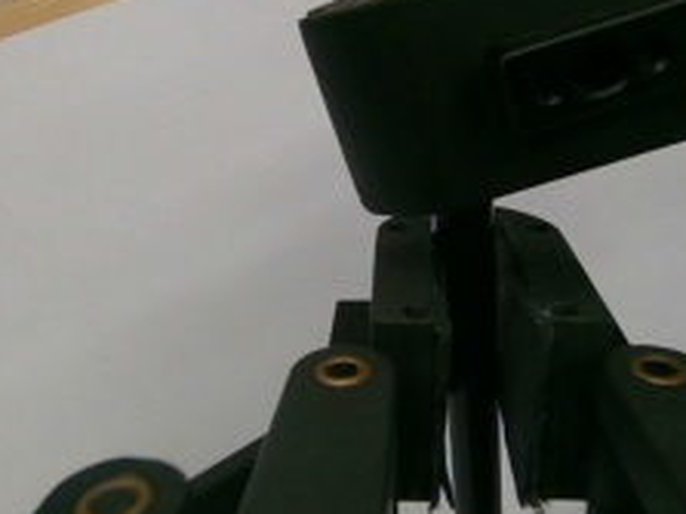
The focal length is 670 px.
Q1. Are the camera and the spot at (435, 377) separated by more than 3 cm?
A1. yes

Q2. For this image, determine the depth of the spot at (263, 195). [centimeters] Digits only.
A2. 28.3

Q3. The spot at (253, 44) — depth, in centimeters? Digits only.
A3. 36.2

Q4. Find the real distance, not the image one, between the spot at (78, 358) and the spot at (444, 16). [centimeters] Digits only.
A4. 20.6

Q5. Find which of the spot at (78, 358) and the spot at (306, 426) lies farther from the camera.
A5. spot at (78, 358)

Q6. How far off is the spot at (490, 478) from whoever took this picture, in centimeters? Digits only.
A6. 9.6

